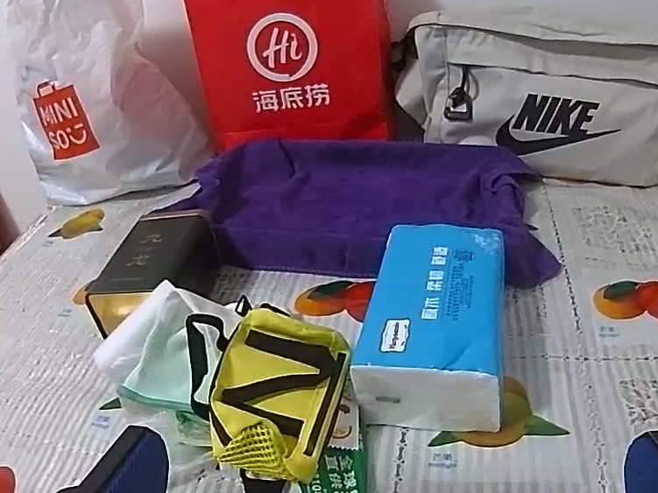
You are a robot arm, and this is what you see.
Query: From what you can see on screen, is the blue tissue pack up or down from the folded purple towel at (x=360, y=199)? Format: JSON
Result: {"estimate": "down"}
Query: To reach the pale green cloth at (x=159, y=374) in this image, which way should the folded purple towel at (x=360, y=199) go vertically? Format: JSON
Result: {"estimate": "down"}
Query: Do you think the blue tissue pack is narrow enough for the gripper fingers if they open to 200 mm? Format: JSON
Result: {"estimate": true}
Query: So to get the blue tissue pack to the folded purple towel at (x=360, y=199), are we moving it closer to the camera or farther from the camera? Format: JSON
Result: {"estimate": "farther"}
Query: Compared to the pale green cloth at (x=159, y=374), does the folded purple towel at (x=360, y=199) lie to the left or the right in this wrist-camera image? Format: JSON
Result: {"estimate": "right"}
